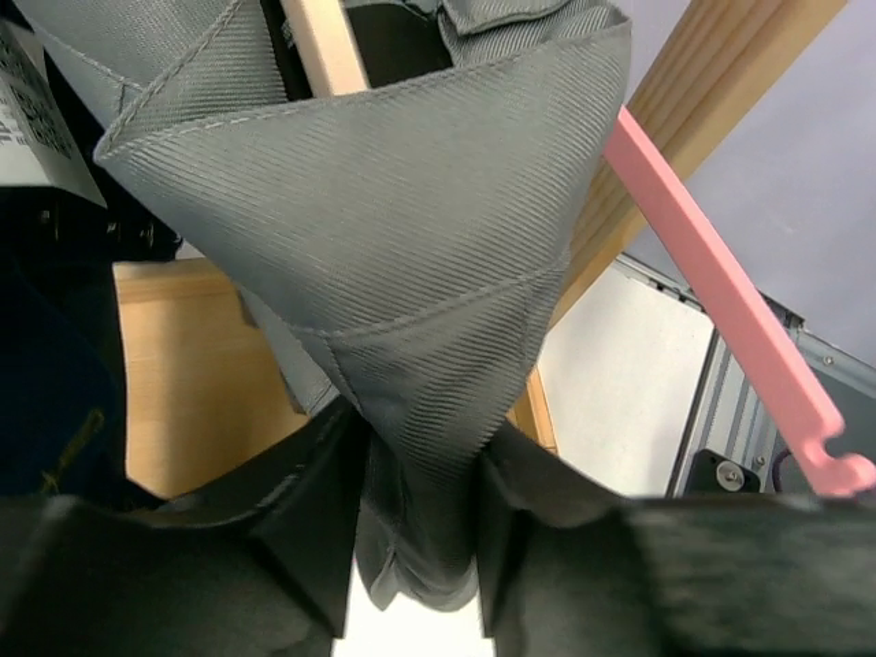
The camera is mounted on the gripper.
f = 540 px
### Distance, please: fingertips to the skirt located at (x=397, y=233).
7.5cm

